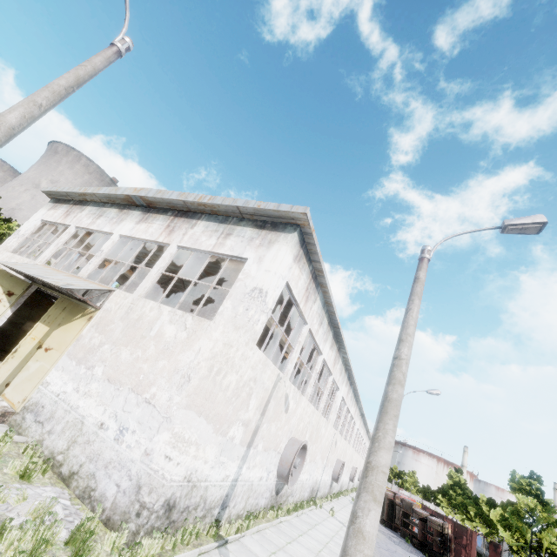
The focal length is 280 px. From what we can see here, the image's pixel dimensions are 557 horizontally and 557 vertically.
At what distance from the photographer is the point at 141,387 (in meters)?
8.35

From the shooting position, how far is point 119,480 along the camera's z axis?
275 inches

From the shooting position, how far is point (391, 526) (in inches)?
1067

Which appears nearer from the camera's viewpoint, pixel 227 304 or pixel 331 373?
pixel 227 304

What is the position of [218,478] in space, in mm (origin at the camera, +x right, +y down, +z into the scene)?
(-1863, 6242, 8703)

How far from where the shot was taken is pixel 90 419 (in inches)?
325

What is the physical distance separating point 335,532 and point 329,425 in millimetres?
6543

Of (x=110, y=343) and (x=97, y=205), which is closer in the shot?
(x=110, y=343)

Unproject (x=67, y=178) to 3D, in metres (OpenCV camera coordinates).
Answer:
(-58.73, -27.73, 77.50)

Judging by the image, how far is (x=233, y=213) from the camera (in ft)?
38.3

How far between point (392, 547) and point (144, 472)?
2166 cm

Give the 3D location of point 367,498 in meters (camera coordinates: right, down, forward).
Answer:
(1.54, 3.79, 4.80)

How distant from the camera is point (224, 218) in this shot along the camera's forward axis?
11.9 meters

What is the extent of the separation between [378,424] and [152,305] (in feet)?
27.2

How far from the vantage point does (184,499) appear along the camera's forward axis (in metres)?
7.36

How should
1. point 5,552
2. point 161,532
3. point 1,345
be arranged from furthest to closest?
point 1,345 > point 161,532 > point 5,552

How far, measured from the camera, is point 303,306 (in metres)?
12.2

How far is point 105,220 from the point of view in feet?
48.9

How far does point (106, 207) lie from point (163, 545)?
50.7 ft

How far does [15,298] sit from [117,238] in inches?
209

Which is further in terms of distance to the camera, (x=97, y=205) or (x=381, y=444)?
(x=97, y=205)

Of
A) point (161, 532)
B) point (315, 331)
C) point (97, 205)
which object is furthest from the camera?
point (97, 205)

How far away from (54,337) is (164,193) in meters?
7.58
